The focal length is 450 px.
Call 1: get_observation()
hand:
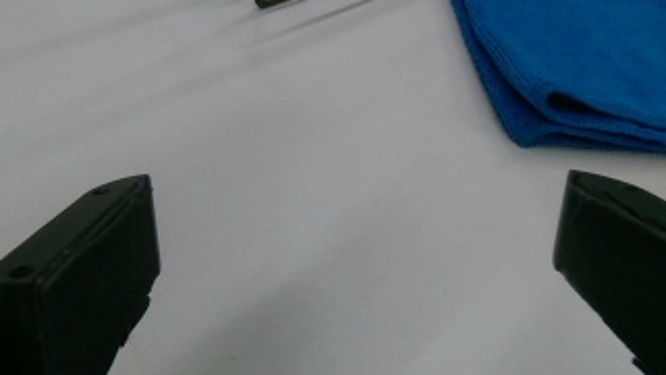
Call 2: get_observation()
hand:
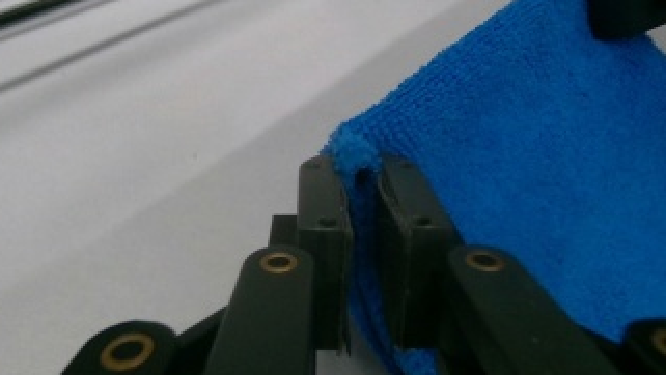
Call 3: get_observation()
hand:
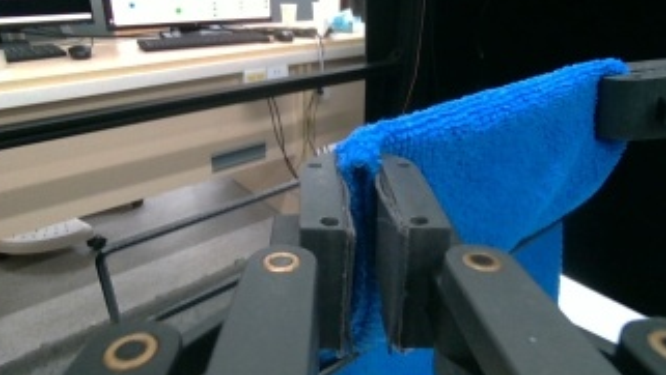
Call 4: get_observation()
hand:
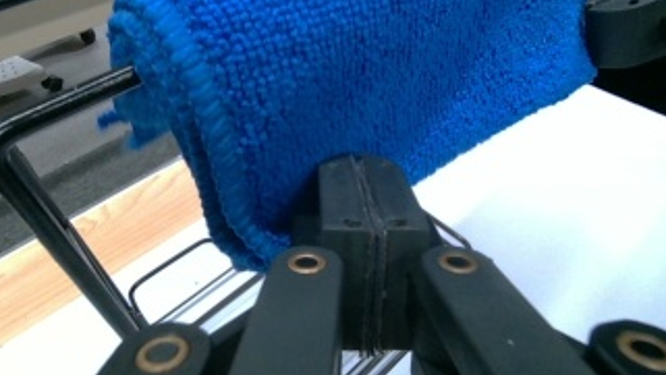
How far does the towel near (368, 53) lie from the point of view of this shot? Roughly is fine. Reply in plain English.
Roughly 0.12 metres from the viewpoint.
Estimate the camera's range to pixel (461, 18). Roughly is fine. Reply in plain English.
It's roughly 0.13 metres from the lens.
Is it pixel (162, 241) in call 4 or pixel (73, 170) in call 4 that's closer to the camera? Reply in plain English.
Should be pixel (162, 241) in call 4.
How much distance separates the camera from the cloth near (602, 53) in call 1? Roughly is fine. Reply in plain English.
I'd say 0.24 metres.
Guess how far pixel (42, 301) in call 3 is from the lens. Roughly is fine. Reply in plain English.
I'd say 1.41 metres.
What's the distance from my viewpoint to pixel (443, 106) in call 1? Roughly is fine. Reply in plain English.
0.22 metres or so.
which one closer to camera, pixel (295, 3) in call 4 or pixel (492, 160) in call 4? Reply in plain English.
Pretty sure it's pixel (295, 3) in call 4.
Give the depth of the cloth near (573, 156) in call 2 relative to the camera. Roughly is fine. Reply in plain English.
The depth is 0.15 metres.
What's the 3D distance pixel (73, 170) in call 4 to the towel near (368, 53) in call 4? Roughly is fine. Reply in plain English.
Around 1.40 metres, point to point.
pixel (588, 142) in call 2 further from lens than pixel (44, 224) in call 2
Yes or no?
Yes.
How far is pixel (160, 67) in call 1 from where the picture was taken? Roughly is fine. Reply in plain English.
Maybe 0.21 metres.
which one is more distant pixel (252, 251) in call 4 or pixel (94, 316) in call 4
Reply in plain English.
It's pixel (94, 316) in call 4.
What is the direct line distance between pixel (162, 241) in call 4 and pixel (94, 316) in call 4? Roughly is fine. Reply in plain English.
I get 0.08 metres.
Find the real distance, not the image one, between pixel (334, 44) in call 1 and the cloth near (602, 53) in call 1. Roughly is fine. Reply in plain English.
That's roughly 0.14 metres.
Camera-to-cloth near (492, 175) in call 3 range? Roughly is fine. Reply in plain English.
About 0.14 metres.
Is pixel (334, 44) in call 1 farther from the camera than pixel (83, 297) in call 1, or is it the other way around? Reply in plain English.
Pixel (334, 44) in call 1 is further.
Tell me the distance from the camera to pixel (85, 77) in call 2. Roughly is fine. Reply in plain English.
Approximately 0.14 metres.
